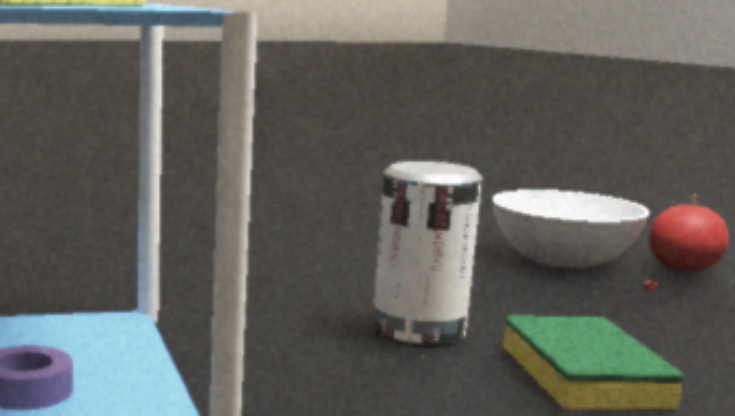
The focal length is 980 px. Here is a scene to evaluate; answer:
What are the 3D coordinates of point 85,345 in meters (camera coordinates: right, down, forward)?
(-0.187, 0.091, 0.630)

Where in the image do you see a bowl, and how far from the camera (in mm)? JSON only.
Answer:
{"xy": [567, 233], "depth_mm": 911}

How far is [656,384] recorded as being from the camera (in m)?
0.623

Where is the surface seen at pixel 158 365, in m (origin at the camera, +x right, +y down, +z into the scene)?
(-0.132, 0.100, 0.608)

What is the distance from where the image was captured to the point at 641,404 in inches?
24.54

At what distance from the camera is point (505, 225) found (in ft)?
3.113

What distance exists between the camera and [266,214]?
43.29 inches

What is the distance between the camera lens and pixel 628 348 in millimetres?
665

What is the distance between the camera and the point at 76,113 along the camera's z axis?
1.924 m

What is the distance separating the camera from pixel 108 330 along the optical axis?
66.3cm

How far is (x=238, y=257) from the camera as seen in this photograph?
0.455 m
